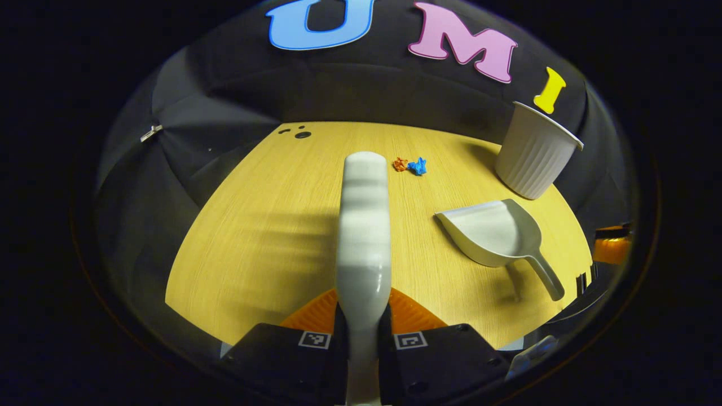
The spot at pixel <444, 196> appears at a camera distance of 33.6 centimeters.
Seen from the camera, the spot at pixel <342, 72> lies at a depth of 38.8 centimeters.
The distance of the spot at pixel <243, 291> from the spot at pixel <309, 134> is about 50.1 centimeters.
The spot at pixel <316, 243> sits 25.2 centimeters from the camera.
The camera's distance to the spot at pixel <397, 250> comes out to 25.3 centimeters.
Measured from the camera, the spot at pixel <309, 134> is 50.2 centimeters away.
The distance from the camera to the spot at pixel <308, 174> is 36.4 centimeters.
